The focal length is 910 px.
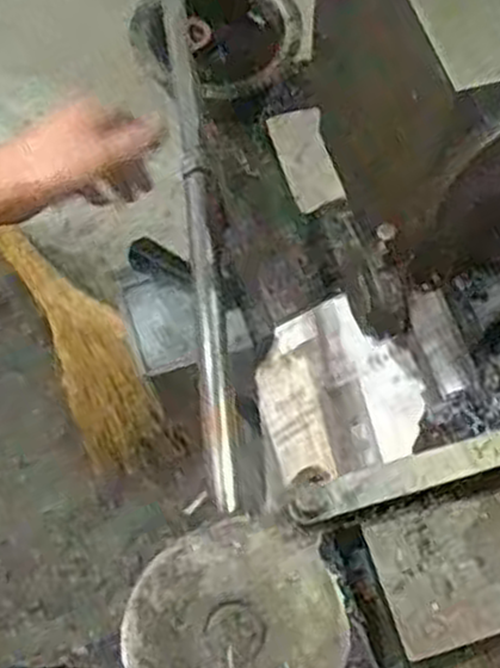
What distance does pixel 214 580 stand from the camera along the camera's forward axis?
424 millimetres

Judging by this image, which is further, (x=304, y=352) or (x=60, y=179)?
(x=304, y=352)

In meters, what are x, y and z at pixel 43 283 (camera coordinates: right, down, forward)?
(-0.337, -0.083, 1.492)

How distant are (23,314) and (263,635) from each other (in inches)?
44.54

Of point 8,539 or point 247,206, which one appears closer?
point 247,206

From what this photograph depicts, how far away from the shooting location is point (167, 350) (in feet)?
2.41

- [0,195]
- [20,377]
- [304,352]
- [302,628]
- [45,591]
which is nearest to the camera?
[302,628]

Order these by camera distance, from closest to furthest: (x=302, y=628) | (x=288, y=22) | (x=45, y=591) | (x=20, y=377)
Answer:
(x=302, y=628) < (x=288, y=22) < (x=45, y=591) < (x=20, y=377)

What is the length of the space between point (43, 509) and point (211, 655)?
0.99 meters

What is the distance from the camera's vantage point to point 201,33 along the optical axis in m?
0.76

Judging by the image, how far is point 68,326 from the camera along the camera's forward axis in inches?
57.40

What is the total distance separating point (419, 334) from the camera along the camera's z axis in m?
0.54

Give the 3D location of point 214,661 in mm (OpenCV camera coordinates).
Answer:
(-16, 145, 405)

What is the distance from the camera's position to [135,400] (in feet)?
4.54

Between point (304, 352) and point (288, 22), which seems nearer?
point (304, 352)

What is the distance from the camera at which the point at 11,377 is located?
1.44m

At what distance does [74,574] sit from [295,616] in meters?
0.95

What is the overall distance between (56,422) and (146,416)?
0.478 feet

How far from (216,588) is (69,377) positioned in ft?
3.39

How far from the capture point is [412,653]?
419mm

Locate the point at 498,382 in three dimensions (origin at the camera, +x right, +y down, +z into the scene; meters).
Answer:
(0.134, 0.026, 0.488)

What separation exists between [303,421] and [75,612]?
0.76 m

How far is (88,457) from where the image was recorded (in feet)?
4.50
